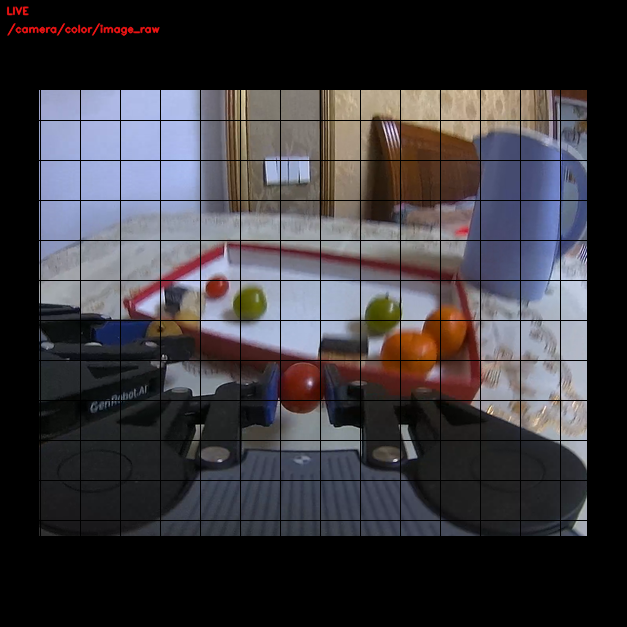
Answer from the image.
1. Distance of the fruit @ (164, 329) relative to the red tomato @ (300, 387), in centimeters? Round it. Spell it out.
eleven centimetres
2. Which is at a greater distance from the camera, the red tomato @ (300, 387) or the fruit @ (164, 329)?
the fruit
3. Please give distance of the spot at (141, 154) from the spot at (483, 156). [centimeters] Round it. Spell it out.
ninety-nine centimetres
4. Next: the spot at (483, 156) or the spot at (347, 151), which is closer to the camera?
the spot at (483, 156)
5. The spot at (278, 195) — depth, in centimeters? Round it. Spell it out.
one hundred one centimetres
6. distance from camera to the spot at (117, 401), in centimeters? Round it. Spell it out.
ten centimetres
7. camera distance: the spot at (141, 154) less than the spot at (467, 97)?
yep
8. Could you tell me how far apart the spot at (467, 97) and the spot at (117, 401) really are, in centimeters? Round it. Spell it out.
two hundred one centimetres
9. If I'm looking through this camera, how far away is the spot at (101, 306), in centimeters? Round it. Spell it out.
thirty-one centimetres
